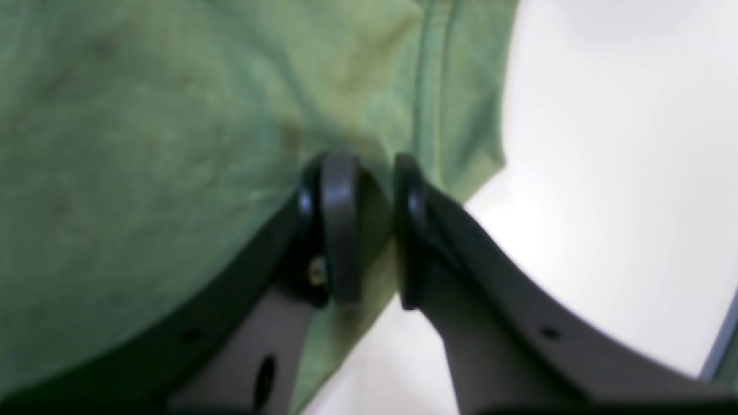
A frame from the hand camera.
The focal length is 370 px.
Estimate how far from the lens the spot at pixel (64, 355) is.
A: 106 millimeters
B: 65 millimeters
A: 106 millimeters
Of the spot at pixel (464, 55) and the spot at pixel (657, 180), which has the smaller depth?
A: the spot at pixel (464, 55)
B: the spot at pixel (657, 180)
A: the spot at pixel (464, 55)
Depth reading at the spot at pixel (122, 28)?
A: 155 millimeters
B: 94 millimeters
B: 94 millimeters
